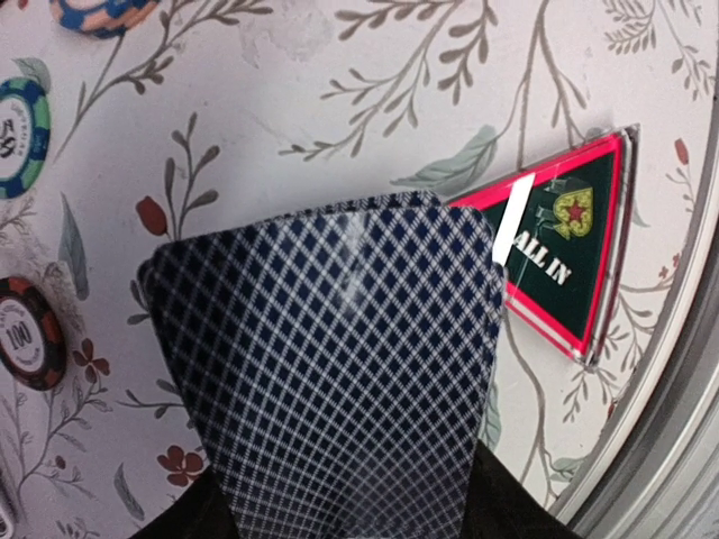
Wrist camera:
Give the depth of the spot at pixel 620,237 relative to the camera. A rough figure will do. Roughly 3in.
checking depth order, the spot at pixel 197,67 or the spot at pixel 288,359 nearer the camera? The spot at pixel 288,359 is nearer the lens.
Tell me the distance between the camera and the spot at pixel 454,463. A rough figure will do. That's 3in.
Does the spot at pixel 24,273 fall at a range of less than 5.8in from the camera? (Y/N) Y
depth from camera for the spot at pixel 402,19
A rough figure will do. Estimated at 3in.
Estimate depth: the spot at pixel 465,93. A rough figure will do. Its depth is about 3in.
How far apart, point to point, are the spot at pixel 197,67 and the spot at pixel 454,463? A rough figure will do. The distance is about 4in.
